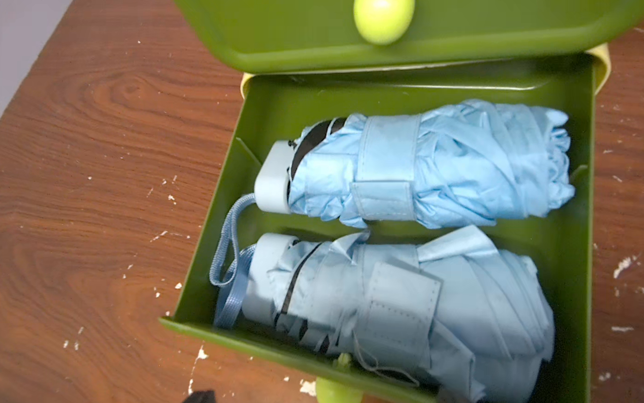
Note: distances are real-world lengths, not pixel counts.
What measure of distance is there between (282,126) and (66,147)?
26.5cm

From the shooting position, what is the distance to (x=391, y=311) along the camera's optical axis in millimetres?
141

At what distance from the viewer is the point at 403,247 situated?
0.160 metres

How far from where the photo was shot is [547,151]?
0.149 m

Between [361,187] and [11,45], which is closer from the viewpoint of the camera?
[361,187]

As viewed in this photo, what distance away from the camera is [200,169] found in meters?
0.276

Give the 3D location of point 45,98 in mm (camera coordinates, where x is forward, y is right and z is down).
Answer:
(382, -341, -116)

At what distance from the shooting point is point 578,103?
0.174 meters

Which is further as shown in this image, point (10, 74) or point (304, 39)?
point (10, 74)

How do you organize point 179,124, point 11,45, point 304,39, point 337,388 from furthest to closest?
point 11,45 → point 179,124 → point 304,39 → point 337,388

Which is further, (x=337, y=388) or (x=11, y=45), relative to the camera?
(x=11, y=45)

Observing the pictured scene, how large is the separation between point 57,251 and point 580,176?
39.9 cm

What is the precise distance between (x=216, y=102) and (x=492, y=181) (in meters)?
0.249

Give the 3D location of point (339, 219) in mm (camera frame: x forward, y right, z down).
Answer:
(189, 11, 11)

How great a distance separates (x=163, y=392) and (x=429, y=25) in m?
0.260

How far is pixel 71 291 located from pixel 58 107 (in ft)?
0.743

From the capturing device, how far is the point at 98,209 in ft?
0.943

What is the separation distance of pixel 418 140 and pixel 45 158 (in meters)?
0.394

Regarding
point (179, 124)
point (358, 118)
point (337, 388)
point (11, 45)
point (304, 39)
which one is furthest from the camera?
point (11, 45)

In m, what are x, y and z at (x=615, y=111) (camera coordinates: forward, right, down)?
(0.215, 0.191, -0.053)

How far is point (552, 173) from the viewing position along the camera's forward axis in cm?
15.4

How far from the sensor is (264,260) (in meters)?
0.178

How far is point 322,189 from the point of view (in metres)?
0.179
